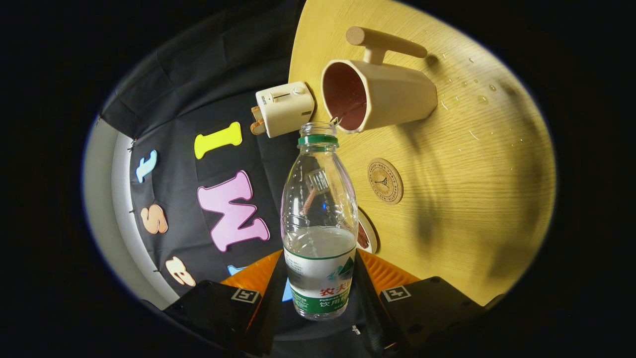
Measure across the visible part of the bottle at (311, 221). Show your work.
Real size ≈ 5.5 cm
Edge pixels: (280, 221), (357, 221)
Apparent size = 357 − 280 = 77 px
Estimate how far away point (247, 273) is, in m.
0.093
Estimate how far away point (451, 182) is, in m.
0.147
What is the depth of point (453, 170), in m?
0.141
